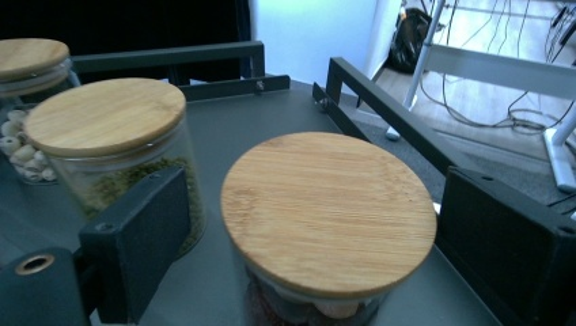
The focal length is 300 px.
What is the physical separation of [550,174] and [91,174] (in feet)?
5.874

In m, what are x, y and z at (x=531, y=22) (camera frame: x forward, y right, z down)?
(2.472, 2.060, -1.181)

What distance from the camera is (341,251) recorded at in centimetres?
7.8

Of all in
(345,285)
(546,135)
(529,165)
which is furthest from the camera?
(546,135)

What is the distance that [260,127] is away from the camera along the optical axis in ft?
0.941

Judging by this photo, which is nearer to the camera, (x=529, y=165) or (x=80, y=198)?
(x=80, y=198)

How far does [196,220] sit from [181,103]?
73 mm

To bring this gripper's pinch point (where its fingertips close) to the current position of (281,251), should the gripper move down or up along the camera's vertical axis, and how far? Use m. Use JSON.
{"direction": "down", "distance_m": 0.017}

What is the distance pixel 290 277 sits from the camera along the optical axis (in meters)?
0.072

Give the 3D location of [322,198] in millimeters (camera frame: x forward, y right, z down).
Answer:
(92, 11, 11)

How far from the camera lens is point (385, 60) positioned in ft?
6.951

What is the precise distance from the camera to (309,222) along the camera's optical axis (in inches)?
3.35

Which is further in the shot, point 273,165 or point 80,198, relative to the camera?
point 80,198

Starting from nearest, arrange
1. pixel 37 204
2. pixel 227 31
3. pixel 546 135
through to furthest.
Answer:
1. pixel 37 204
2. pixel 227 31
3. pixel 546 135

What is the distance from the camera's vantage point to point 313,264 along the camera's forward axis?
75 millimetres

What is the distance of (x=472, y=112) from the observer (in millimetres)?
1763

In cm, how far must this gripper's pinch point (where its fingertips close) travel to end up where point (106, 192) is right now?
9.1

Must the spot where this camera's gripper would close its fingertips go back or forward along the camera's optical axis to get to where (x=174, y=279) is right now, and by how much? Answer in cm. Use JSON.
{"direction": "forward", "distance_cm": 5.2}

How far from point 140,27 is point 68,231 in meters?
1.388

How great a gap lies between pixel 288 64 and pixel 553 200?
57.59 inches

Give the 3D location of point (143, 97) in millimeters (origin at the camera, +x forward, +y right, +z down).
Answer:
(148, -72, -33)

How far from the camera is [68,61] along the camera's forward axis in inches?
7.81

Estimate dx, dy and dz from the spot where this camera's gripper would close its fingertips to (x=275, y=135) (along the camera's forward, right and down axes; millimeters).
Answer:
(165, -20, -32)

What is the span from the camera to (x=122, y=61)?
0.278m

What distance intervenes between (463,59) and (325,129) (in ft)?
5.135

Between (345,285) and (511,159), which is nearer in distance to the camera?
(345,285)

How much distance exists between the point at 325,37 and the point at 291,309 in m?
1.713
